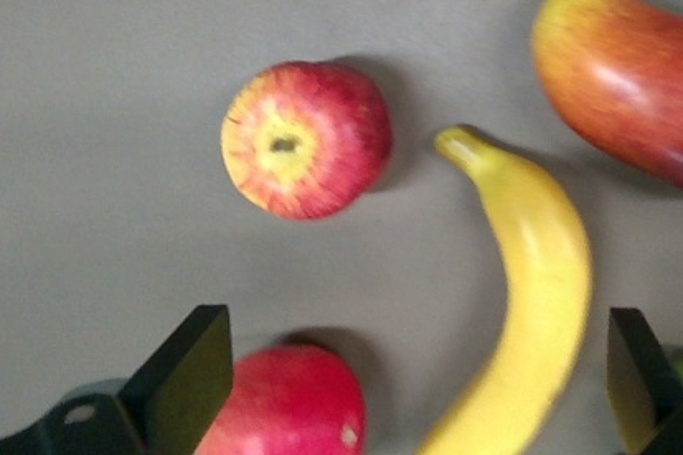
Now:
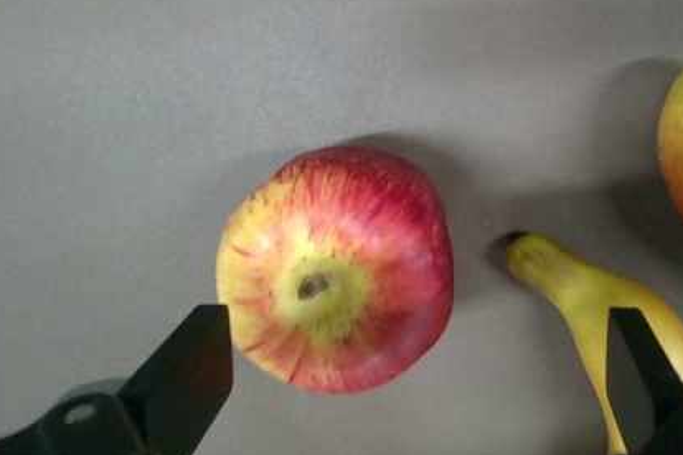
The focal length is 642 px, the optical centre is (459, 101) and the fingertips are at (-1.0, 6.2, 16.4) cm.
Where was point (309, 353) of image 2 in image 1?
[279, 189]
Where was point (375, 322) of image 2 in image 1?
[319, 167]
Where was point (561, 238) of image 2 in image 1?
[478, 128]
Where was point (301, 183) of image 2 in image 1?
[271, 77]
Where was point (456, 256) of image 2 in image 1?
[398, 139]
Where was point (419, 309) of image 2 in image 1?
[348, 159]
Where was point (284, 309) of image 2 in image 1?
[262, 159]
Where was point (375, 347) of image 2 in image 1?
[320, 184]
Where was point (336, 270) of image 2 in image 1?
[295, 133]
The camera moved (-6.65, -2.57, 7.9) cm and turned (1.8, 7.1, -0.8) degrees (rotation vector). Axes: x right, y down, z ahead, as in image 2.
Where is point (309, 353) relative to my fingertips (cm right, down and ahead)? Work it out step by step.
Match in image 1: (279, 189)
Lens distortion: small
Corrected for the turn = (279, 189) rotated by (-1.8, -7.1, 0.8) degrees = (187, 211)
Parallax in y = 211 - 353 = -142 px
Pixels from centre = 211 - 101 = 110 px
Depth = (focal length * move down - pixels from centre * move ahead) / parallax = (642 * (-2.57) - 110 * 7.9) / (-142) = (-1649.94 - 869) / (-142) = -2518.94 / (-142) = 17.7 cm
Right of the camera = (x - centre x) * depth / focal length = (309 - 459) * 17.7 / 642 = -4.1 cm
Down from the camera = (y - centre y) * depth / focal length = (353 - 101) * 17.7 / 642 = 6.9 cm
Offset = (right, down, depth) - fingertips = (-4.1, 6.9, 17.7) - (-1.0, 6.2, 16.4) = (-3.1, 0.7, 1.3) cm
Between the fingers? maybe
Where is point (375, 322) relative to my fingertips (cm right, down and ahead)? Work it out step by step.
Match in image 1: (319, 167)
Lens distortion: small
Corrected for the turn = (319, 167) rotated by (-1.8, -7.1, 0.8) degrees = (231, 188)
Parallax in x = 231 - 375 = -144 px
Pixels from centre = 231 - 459 = -228 px
Depth = (focal length * move right - pixels from centre * move ahead) / parallax = (642 * (-6.65) - (-228) * 7.9) / (-144) = (-4269.3 - (-1801.2)) / (-144) = -2468.1 / (-144) = 17.1 cm
Right of the camera = (x - centre x) * depth / focal length = (375 - 459) * 17.1 / 642 = -2.2 cm
Down from the camera = (y - centre y) * depth / focal length = (322 - 101) * 17.1 / 642 = 5.9 cm
Offset = (right, down, depth) - fingertips = (-2.2, 5.9, 17.1) - (-1.0, 6.2, 16.4) = (-1.2, -0.3, 0.7) cm
Between the fingers? maybe
